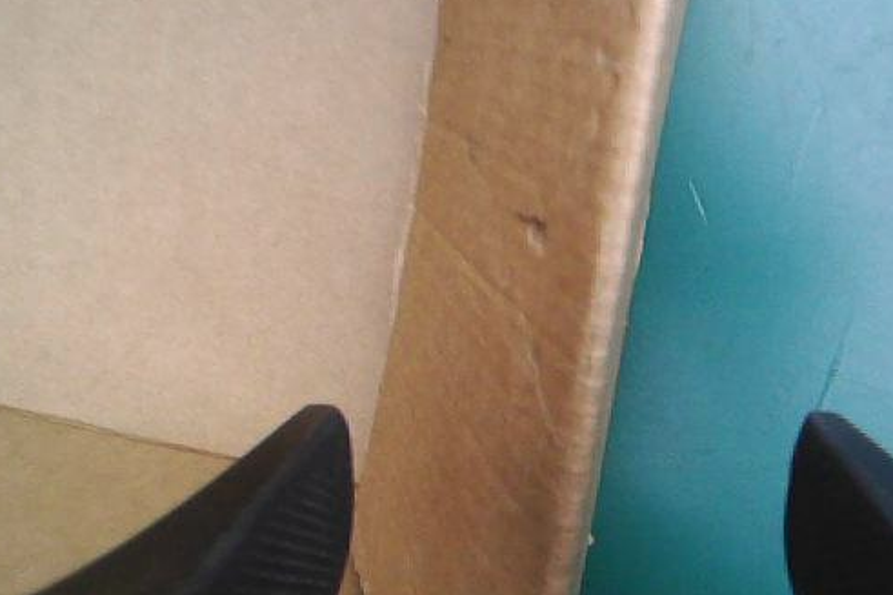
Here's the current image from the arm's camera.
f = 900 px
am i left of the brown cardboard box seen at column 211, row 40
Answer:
No.
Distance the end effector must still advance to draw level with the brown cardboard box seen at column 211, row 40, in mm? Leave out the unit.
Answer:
130
